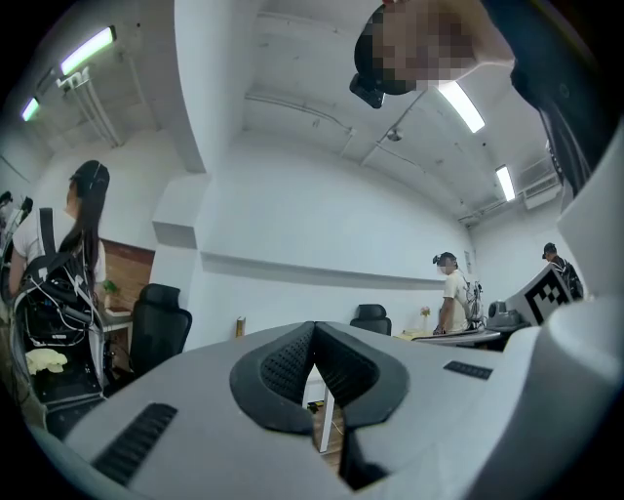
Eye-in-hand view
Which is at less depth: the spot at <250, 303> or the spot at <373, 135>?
the spot at <250, 303>

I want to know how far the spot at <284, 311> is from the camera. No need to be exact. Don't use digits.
one hundred twenty-nine centimetres

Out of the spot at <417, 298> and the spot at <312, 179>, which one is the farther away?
the spot at <417, 298>

